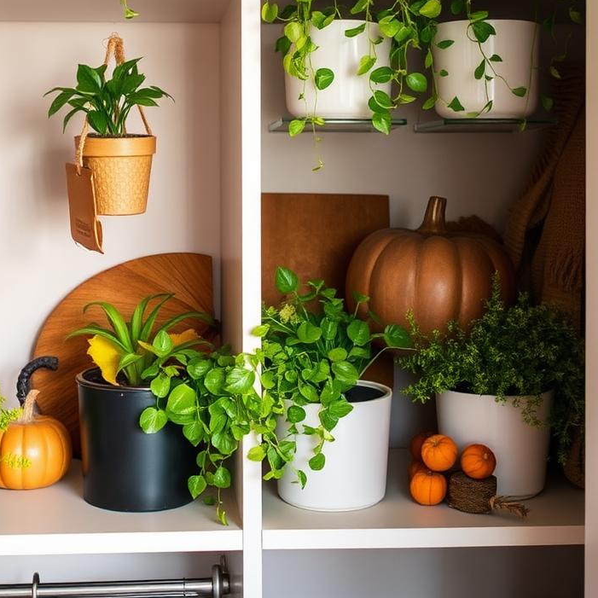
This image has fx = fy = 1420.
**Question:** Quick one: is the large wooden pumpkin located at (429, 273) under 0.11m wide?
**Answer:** No.

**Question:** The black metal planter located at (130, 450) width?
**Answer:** About 0.14m.

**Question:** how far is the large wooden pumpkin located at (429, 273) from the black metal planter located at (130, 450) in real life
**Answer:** About 0.50m, straight-line.

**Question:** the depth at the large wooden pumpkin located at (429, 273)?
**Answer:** I'd estimate 2.06m.

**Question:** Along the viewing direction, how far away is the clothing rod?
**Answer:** It's 1.98m away.

